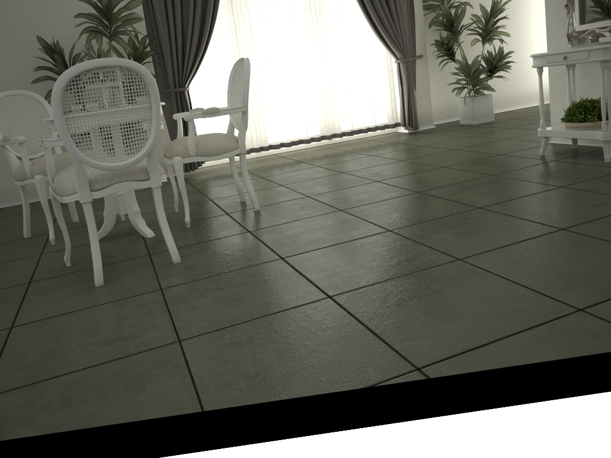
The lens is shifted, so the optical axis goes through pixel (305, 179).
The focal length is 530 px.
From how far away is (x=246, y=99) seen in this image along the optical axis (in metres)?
3.54

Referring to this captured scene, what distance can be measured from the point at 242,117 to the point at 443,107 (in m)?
4.61

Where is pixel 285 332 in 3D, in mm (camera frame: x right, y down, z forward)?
(-69, 529, 1816)

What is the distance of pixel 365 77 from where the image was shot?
6639 millimetres

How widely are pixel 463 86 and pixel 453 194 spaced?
3.82m

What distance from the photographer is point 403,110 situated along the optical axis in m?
6.62

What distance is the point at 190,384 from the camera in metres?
1.57

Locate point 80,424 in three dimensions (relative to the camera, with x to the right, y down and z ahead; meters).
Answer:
(-0.62, 0.67, 1.44)

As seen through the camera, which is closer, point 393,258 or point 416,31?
point 393,258

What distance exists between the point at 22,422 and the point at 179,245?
1606mm

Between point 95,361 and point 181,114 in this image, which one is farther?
point 181,114

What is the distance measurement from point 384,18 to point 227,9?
1885 mm

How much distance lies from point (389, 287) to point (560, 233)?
92 cm

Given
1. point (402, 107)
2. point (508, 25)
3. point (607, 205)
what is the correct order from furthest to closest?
point (508, 25), point (402, 107), point (607, 205)

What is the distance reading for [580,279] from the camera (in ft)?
6.26

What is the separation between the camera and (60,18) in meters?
5.35

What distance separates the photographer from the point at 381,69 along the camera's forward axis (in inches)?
264

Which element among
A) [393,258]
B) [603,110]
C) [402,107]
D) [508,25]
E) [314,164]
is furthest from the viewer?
[508,25]

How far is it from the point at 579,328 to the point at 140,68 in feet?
6.78

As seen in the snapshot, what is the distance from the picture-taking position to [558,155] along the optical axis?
4.13 m

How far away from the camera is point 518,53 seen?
25.8 feet

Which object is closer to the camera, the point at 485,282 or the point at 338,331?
the point at 338,331

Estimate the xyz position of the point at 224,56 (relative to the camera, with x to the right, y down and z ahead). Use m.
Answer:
(-0.91, -1.37, 5.90)
